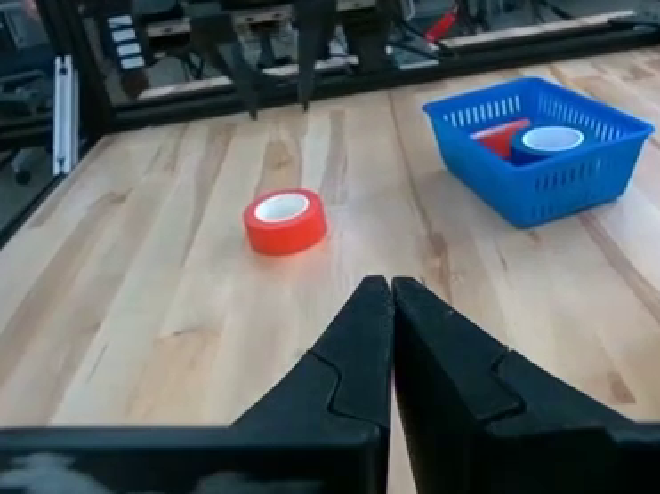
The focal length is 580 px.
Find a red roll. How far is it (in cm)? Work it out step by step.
Location: (283, 215)
Opposite edges: (246, 232), (322, 213)
Size in pixels = √((322 - 246)² + (232 - 213)²) = 78 px
Physical size ≈ 5.9 cm
Distance from the camera = focal length · physical size / size in pixels = 580 · 5.9 / 78 = 43.9 cm
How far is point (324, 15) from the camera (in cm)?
40.5
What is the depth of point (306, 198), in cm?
45.1
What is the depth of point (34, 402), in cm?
34.2
